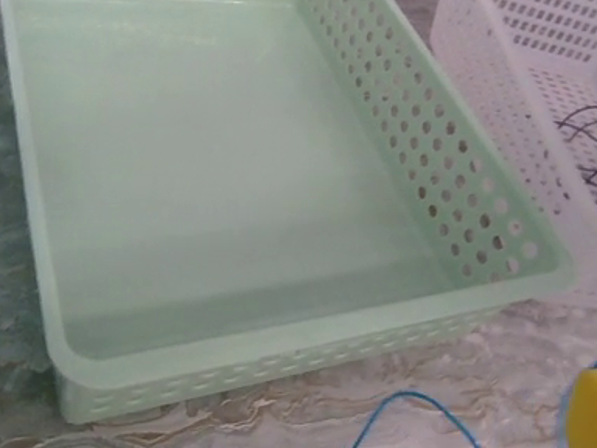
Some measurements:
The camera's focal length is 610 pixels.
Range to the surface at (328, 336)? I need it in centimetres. about 24 cm
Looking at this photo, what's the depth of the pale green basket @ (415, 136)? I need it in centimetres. about 40 cm
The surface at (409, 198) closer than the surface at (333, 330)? no
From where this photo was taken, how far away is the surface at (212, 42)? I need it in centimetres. about 45 cm
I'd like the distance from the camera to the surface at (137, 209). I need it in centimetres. about 34 cm
